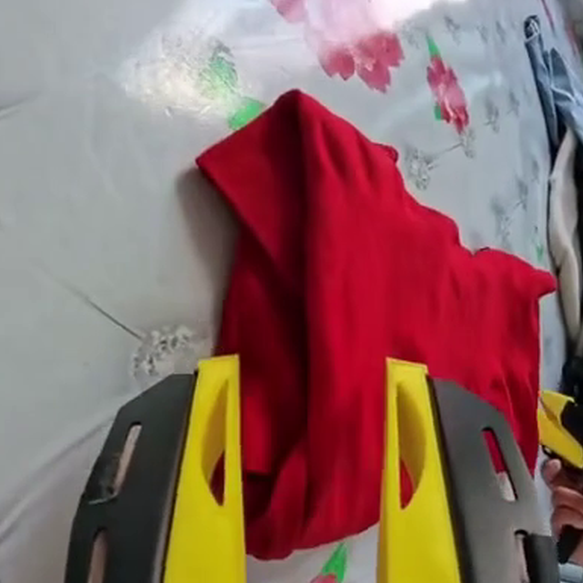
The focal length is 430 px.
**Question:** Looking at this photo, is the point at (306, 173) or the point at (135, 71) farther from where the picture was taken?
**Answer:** The point at (306, 173).

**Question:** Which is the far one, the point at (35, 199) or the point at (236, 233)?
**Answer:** The point at (236, 233).

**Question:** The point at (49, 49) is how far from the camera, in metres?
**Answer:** Approximately 0.152 m.

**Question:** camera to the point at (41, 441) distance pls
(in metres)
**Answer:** Approximately 0.140 m.

